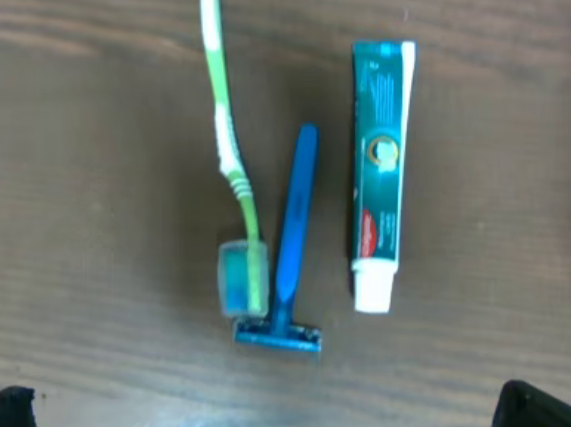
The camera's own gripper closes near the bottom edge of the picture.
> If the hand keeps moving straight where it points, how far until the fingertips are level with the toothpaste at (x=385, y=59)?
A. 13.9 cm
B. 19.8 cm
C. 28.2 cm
B
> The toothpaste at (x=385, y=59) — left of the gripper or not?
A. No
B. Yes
A
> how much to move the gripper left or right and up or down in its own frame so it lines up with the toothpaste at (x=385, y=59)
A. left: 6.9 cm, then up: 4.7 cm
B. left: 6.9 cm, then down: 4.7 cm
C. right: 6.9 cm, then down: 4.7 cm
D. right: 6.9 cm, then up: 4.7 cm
D
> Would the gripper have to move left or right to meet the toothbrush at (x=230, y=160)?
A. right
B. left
B
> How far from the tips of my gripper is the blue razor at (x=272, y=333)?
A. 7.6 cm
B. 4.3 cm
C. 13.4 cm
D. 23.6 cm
C
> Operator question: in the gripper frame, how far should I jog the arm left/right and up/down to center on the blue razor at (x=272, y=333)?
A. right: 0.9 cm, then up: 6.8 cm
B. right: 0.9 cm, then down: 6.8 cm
B
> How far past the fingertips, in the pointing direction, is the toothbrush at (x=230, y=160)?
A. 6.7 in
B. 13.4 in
A
